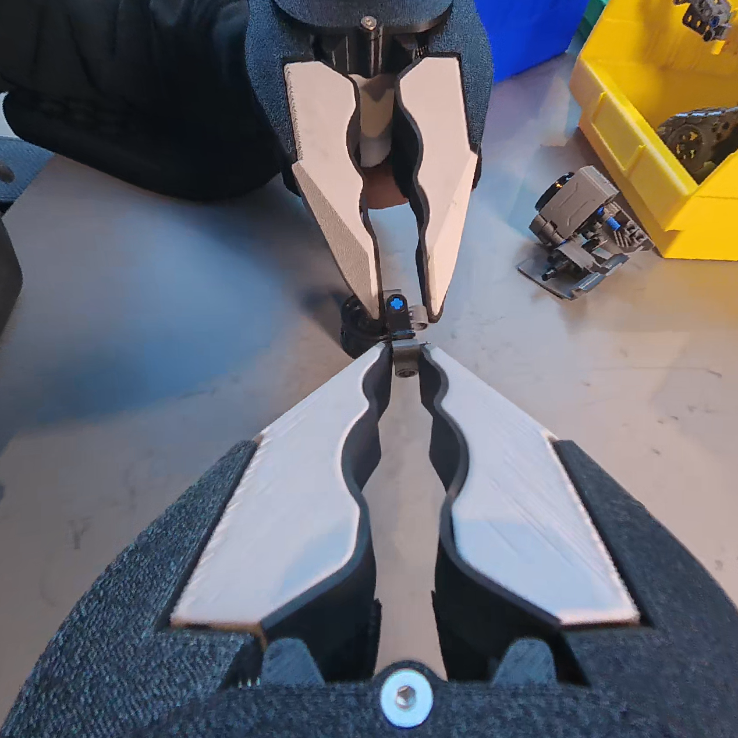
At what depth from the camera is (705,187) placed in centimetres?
26.0

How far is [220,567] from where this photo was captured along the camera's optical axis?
0.07 metres

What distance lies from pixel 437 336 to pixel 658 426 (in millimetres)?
123

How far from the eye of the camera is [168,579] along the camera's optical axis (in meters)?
0.07

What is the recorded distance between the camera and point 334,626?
0.07 meters

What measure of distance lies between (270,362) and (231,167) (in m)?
0.15

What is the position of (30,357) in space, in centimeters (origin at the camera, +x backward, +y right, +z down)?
(-22.7, -15.1, -0.3)

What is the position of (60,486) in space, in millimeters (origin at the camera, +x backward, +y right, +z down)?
(-190, -118, 47)

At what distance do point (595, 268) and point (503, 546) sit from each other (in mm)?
257

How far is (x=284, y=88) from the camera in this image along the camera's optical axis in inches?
7.24

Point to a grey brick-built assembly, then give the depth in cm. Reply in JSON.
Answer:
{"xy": [582, 229], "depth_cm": 30.1}

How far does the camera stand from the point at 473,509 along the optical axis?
3.04 inches

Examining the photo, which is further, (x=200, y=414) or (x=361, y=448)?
(x=200, y=414)

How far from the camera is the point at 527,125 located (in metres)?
0.42

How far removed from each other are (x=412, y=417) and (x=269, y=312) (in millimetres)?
96

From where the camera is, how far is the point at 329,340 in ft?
0.81
